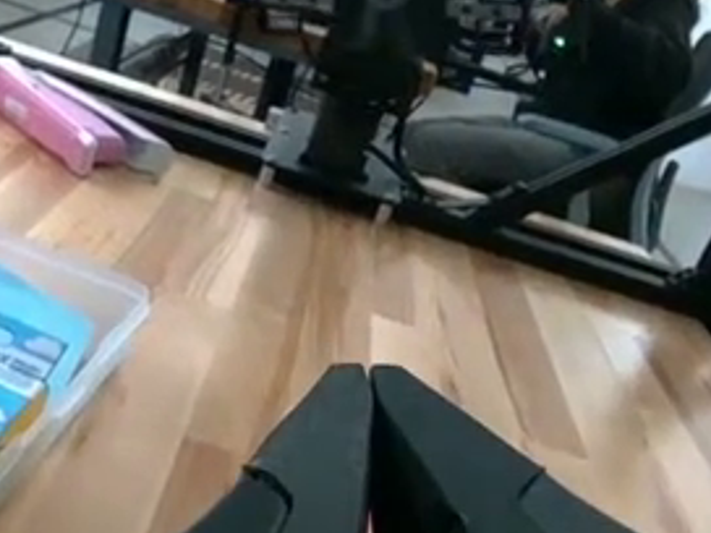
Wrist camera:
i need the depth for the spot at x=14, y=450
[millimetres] Approximately 319 millimeters.
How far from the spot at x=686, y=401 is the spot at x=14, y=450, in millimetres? Roughly 483 millimeters.
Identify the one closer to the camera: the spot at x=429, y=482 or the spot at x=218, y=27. The nearer one is the spot at x=429, y=482.
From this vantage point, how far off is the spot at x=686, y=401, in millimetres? Estimated at 627 millimeters.
